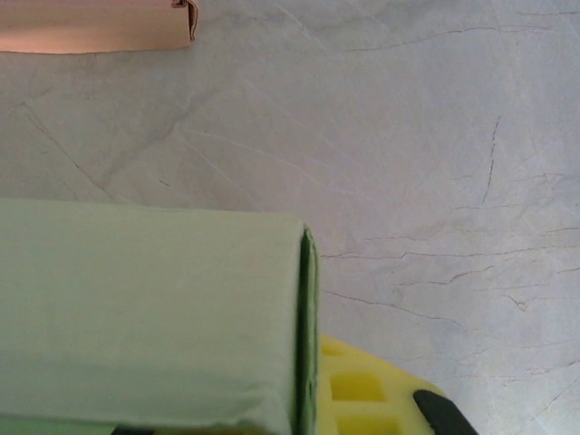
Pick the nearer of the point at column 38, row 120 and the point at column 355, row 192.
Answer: The point at column 38, row 120.
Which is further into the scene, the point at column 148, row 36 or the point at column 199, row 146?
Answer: The point at column 199, row 146.
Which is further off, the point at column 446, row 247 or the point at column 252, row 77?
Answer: The point at column 446, row 247.
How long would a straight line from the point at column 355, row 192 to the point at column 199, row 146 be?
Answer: 77 millimeters.
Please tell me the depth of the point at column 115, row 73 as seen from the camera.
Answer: 143 millimeters.
